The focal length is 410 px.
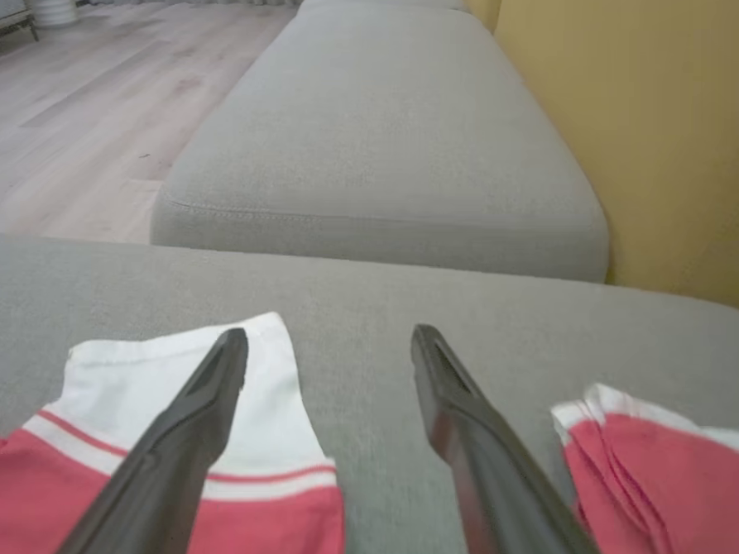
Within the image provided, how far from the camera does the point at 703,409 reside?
25.5 cm

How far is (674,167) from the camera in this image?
443 mm

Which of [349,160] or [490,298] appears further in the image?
[349,160]

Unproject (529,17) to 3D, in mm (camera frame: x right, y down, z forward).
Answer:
(347, -569, 961)

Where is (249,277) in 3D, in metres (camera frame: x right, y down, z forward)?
(-0.094, 0.000, 0.312)

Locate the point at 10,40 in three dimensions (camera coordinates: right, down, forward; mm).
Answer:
(-2148, -1435, 2233)

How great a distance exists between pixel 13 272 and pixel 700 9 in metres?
0.674

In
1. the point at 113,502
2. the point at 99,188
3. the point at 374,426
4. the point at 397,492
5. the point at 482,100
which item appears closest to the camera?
the point at 113,502

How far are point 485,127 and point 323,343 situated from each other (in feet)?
1.448

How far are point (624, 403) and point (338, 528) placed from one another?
0.145 metres

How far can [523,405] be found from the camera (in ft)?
0.779

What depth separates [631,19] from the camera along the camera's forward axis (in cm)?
55.3

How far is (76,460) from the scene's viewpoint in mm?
177

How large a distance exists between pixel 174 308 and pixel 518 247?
356 mm

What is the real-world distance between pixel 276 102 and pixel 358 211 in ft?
0.894

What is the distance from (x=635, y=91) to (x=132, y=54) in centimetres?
233.8

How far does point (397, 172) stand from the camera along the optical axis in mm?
484

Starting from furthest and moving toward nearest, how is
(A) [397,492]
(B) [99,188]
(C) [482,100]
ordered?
1. (B) [99,188]
2. (C) [482,100]
3. (A) [397,492]

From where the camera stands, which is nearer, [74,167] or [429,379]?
[429,379]

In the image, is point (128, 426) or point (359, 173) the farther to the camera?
point (359, 173)

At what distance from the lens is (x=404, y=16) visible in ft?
3.515

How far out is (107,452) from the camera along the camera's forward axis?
7.22 inches

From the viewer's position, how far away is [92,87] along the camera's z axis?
5.456 feet
